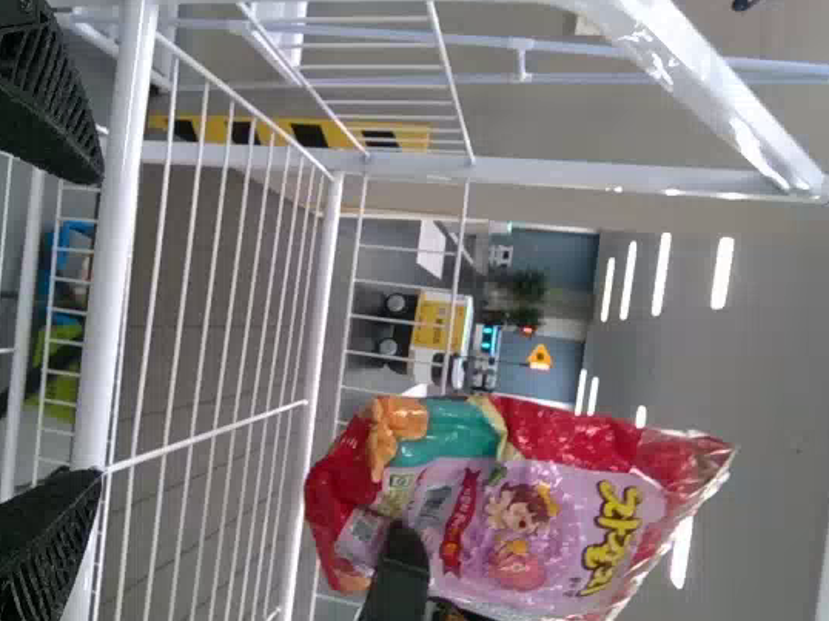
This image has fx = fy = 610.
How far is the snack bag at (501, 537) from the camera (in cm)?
34.3
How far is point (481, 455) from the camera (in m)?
0.337
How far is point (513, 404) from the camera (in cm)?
34.9
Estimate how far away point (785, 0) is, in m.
1.242
